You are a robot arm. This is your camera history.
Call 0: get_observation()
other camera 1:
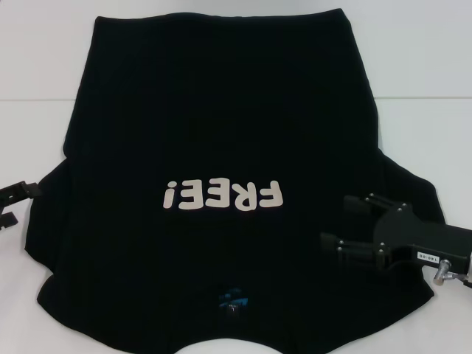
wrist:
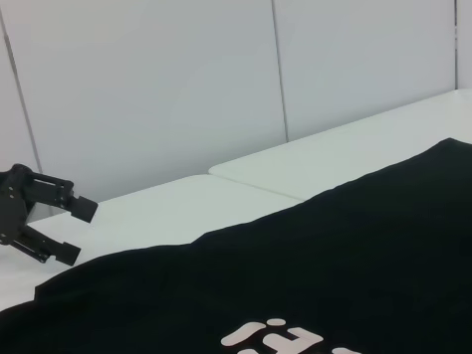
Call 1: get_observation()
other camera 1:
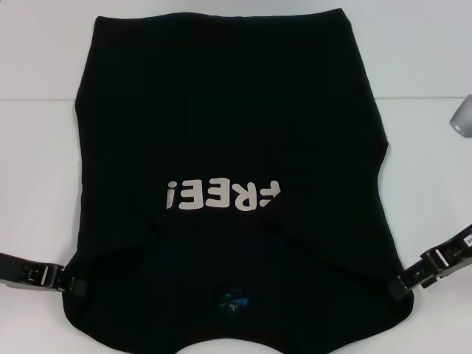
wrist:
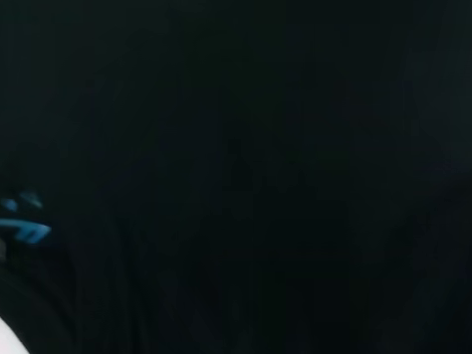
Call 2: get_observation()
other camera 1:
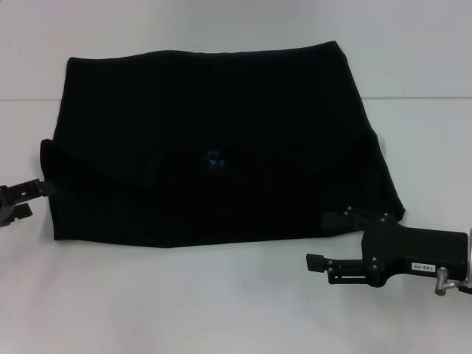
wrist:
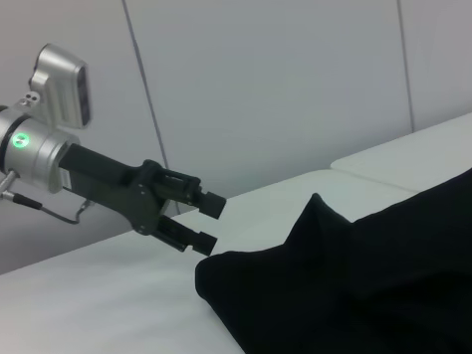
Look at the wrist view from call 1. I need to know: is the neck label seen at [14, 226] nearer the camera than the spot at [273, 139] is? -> no
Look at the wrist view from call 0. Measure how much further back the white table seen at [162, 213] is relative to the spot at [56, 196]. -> The depth of the white table seen at [162, 213] exceeds that of the spot at [56, 196] by 17.2 cm.
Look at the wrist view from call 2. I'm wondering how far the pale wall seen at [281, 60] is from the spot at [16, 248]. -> Measured point to point, the spot at [16, 248] and the pale wall seen at [281, 60] are 45.8 cm apart.
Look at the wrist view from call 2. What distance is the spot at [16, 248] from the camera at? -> The camera's distance to the spot at [16, 248] comes out to 81.8 cm.
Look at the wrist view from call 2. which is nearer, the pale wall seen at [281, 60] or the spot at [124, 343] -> Measured from the camera, the closer of the pale wall seen at [281, 60] and the spot at [124, 343] is the spot at [124, 343].
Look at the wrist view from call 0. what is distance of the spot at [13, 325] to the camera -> The spot at [13, 325] sits 46.5 cm from the camera.
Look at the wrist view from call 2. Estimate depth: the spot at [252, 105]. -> From the lens, the spot at [252, 105] is about 88.4 cm away.
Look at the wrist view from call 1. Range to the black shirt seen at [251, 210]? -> The estimated depth of the black shirt seen at [251, 210] from the camera is 25.3 cm.
